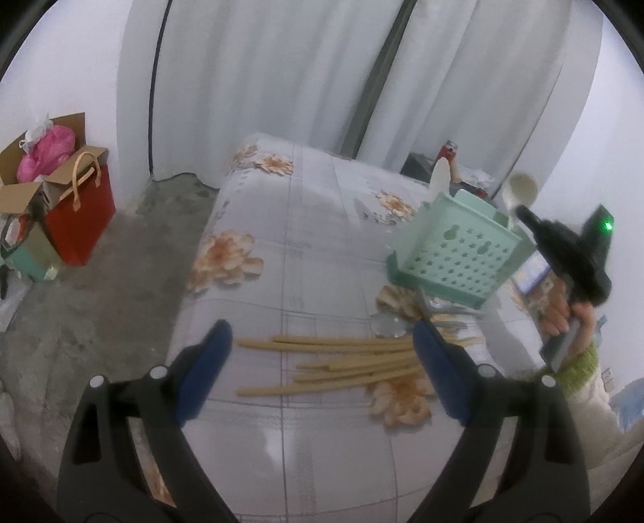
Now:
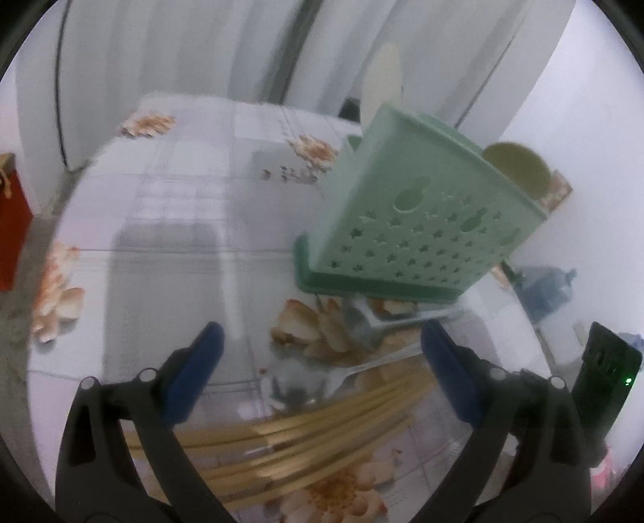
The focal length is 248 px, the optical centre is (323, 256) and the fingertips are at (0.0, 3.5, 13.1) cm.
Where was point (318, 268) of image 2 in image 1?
[402, 269]
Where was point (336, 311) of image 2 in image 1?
[408, 296]
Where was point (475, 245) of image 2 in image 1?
[486, 264]
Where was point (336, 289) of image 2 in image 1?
[410, 283]
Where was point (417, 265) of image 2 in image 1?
[454, 274]
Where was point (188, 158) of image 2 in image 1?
[313, 196]
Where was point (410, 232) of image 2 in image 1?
[450, 252]
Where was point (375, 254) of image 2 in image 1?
[432, 264]
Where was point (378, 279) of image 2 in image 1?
[433, 281]
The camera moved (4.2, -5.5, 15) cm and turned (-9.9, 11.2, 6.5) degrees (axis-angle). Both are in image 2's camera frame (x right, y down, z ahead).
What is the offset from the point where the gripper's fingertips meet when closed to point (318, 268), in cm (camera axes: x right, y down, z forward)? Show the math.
Same point in image 1: (402, 269)
Lens distortion: small
Without the rotation = (402, 269) rotated by (9.9, -11.2, -6.5) degrees = (350, 220)
Disparity in y = 220 - 268 = -48 px
Pixels from centre = 220 - 256 = -36 px
Depth = (focal length × move down - pixels from centre × move ahead) / disparity = (248 × (-5.5) - (-36) × 15) / (-48) = (-1364 - (-540)) / (-48) = -824 / (-48) = 17.2 cm
Right of the camera = (x - centre x) × depth / focal length = (318 - 323) × 17.2 / 248 = -0.3 cm
Down from the camera = (y - centre y) × depth / focal length = (268 - 256) × 17.2 / 248 = 0.8 cm
Offset = (right, down, depth) - fingertips = (-0.3, 0.8, 17.2) - (0.0, 3.5, 13.1) = (-0.3, -2.7, 4.1) cm
Is that point where the fingertips would close? no
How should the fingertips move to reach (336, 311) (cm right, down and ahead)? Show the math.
Same point in image 1: (408, 296)
Lens distortion: small
Without the rotation = (408, 296) rotated by (9.9, -11.2, -6.5) degrees = (357, 245)
Disparity in y = 245 - 311 = -66 px
Pixels from centre = 245 - 256 = -11 px
Depth = (focal length × move down - pixels from centre × move ahead) / disparity = (248 × (-5.5) - (-11) × 15) / (-66) = (-1364 - (-165)) / (-66) = -1199 / (-66) = 18.2 cm
Right of the camera = (x - centre x) × depth / focal length = (336 - 323) × 18.2 / 248 = 1.0 cm
Down from the camera = (y - centre y) × depth / focal length = (311 - 256) × 18.2 / 248 = 4.0 cm
Offset = (right, down, depth) - fingertips = (1.0, 4.0, 18.2) - (0.0, 3.5, 13.1) = (1.0, 0.5, 5.1) cm
Is that point where the fingertips would close? no
